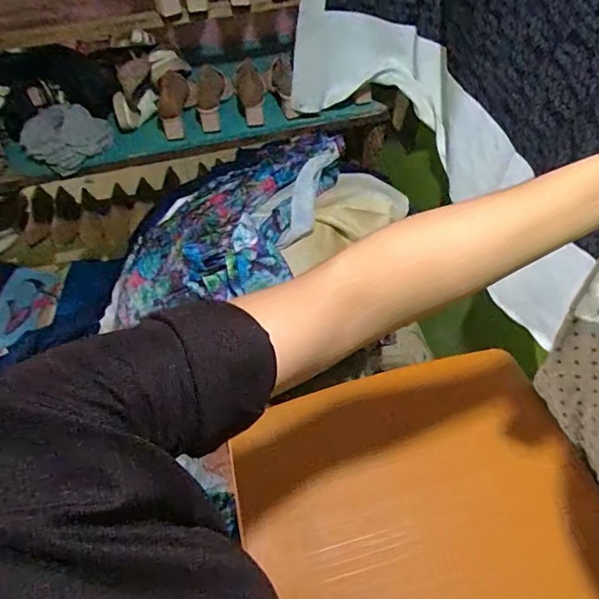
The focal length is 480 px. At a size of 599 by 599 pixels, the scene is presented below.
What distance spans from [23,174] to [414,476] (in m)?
1.050

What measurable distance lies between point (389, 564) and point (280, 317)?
463 millimetres

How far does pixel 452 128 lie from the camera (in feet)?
3.778

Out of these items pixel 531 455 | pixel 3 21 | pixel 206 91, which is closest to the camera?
pixel 531 455

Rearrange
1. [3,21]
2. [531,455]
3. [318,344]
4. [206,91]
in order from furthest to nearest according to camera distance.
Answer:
[206,91] → [3,21] → [531,455] → [318,344]

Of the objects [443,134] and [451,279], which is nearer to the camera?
[451,279]

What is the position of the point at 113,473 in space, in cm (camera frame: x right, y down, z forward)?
(-9.0, 8.4, 23.3)

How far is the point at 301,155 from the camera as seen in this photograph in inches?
44.13

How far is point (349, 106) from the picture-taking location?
4.203ft

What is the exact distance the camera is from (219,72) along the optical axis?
4.150 ft

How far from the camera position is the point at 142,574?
229 millimetres

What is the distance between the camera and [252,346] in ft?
0.953

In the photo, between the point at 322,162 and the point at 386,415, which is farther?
the point at 322,162

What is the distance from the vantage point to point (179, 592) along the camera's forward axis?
24.4cm

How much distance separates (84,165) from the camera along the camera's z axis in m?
1.108

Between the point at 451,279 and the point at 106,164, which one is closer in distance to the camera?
the point at 451,279

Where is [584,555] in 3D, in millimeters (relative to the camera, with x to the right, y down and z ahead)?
(359, 323, 609)

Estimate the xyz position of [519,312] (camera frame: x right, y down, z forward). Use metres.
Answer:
(0.418, 0.025, 0.919)

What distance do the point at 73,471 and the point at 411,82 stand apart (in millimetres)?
1173

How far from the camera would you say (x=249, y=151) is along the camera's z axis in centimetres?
125.2

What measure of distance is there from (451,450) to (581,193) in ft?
1.396

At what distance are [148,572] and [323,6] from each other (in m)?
1.232

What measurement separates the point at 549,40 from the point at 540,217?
1.858 feet
